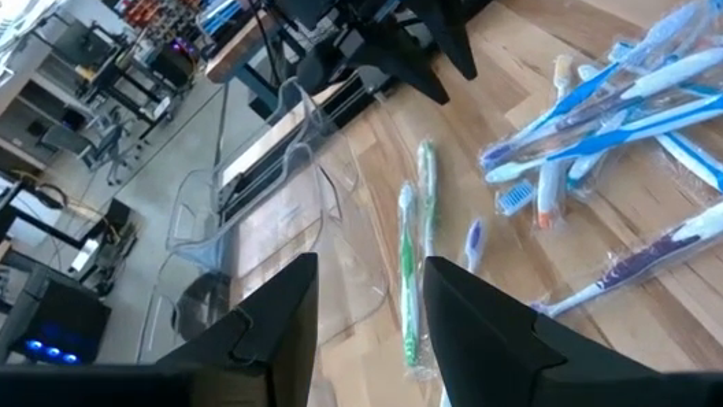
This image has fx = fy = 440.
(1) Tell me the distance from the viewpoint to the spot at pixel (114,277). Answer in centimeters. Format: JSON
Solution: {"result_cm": 374.6}
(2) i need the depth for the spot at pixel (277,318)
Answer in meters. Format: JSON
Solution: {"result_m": 0.071}
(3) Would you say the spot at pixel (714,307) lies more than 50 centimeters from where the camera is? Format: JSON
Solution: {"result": false}
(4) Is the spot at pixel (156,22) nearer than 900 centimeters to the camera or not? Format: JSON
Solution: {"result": true}
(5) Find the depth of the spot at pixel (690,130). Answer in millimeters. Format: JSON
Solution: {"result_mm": 316}
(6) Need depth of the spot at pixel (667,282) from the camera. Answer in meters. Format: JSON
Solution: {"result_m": 0.273}
